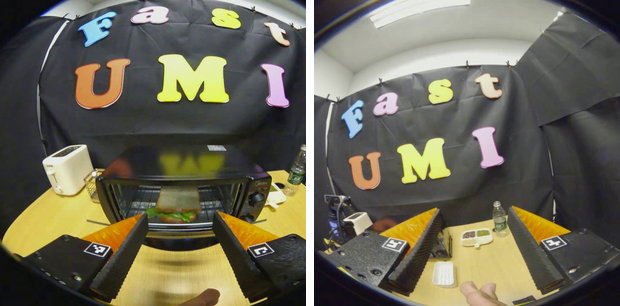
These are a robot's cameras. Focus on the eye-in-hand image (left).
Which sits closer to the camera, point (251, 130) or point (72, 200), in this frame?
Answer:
point (72, 200)
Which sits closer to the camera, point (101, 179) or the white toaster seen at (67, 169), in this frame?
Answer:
point (101, 179)
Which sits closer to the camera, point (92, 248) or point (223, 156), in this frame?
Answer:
point (92, 248)
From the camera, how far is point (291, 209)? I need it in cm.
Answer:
25.5 cm
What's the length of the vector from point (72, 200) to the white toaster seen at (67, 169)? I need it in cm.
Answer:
12.4 cm
